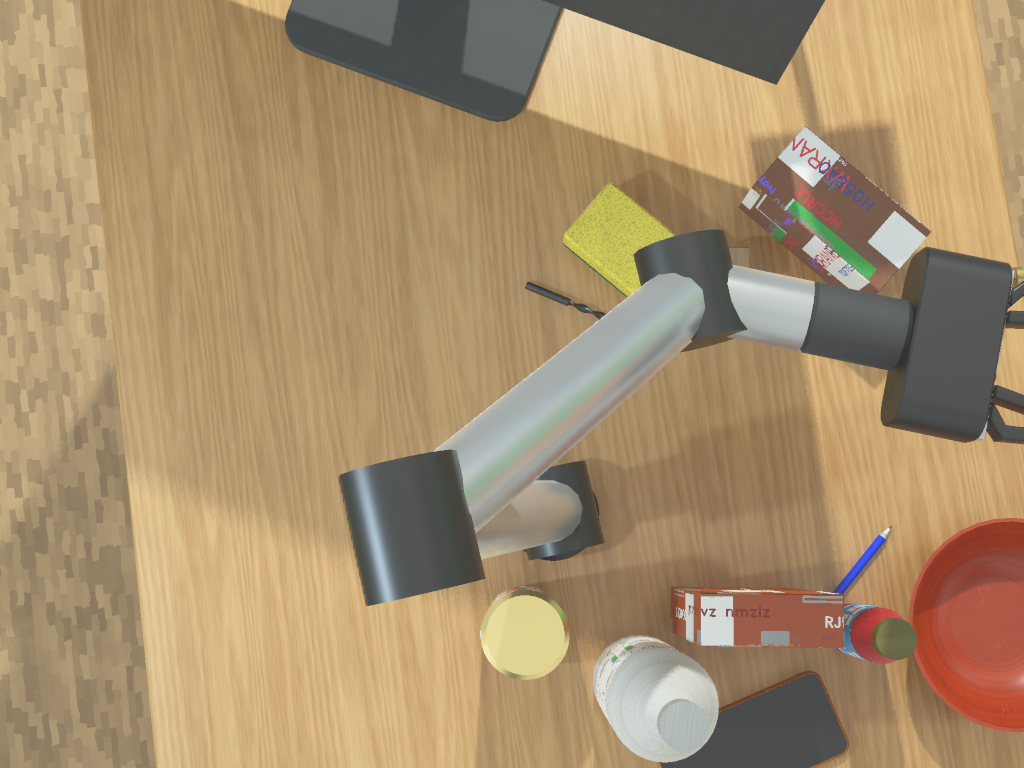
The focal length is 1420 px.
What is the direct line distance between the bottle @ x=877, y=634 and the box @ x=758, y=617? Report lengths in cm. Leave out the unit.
10.6
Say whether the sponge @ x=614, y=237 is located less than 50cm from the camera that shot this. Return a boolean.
False
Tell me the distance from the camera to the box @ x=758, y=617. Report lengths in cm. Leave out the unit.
99.2
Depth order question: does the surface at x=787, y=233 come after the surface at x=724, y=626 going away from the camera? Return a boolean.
True
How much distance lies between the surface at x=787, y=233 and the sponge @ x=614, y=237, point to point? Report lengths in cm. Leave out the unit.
14.3
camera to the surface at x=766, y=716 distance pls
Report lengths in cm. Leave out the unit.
115.2
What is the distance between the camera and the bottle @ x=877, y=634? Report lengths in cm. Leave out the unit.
103.6
